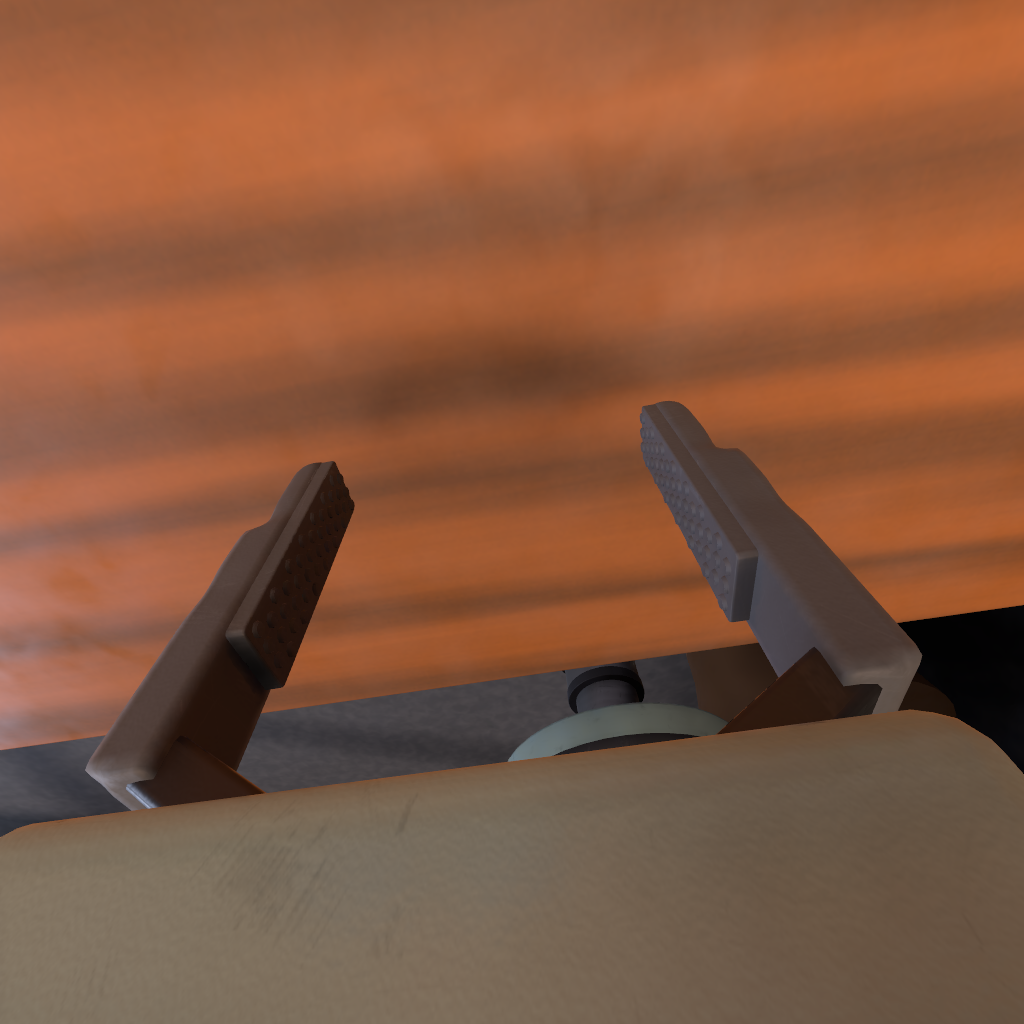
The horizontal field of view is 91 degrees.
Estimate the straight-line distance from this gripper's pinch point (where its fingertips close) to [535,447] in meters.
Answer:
0.051

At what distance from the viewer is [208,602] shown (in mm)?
90

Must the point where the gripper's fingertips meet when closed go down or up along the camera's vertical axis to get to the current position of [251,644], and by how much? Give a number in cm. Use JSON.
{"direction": "down", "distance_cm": 3.7}

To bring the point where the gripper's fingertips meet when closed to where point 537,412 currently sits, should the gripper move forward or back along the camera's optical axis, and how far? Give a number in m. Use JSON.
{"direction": "forward", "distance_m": 0.041}

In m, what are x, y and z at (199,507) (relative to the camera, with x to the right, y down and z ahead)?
(-0.121, -0.002, 0.192)

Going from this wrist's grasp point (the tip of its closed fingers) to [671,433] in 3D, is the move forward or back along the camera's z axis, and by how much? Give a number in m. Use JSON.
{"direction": "back", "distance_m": 0.022}

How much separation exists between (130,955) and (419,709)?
2.034 m

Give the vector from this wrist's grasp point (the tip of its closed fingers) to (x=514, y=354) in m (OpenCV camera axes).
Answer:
(0.007, -0.037, 0.029)

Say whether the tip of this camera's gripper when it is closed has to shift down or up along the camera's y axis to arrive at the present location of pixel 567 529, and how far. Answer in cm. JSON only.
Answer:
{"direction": "down", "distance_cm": 2.2}

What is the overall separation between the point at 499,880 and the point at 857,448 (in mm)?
208

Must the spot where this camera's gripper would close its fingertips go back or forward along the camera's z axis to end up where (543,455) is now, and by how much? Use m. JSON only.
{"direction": "forward", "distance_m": 0.051}

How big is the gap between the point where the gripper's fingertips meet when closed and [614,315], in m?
0.065

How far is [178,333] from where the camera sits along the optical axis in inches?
6.10

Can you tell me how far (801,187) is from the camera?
0.456ft

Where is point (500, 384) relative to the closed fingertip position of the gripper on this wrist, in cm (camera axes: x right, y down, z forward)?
(0.2, -2.9, 3.4)

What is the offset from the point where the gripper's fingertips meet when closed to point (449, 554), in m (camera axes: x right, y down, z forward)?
(-0.021, 0.032, 0.076)

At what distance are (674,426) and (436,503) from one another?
0.350 ft

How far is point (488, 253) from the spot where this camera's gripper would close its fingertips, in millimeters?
63

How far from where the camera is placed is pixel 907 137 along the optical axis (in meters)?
0.133

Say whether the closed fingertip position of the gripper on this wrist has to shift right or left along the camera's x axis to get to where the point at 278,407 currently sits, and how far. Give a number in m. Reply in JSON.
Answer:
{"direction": "left", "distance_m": 0.074}
